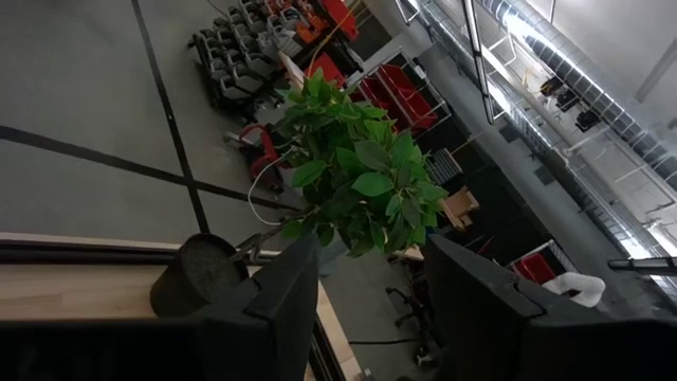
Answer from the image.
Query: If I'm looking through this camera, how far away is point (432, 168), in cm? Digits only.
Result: 494.2
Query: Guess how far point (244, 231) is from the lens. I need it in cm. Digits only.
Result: 239.0
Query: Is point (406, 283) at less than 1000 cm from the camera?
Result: yes
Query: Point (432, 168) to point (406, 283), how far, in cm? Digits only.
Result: 167.8
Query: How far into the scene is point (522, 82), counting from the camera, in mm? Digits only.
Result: 4223
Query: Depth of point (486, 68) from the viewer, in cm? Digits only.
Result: 458.2
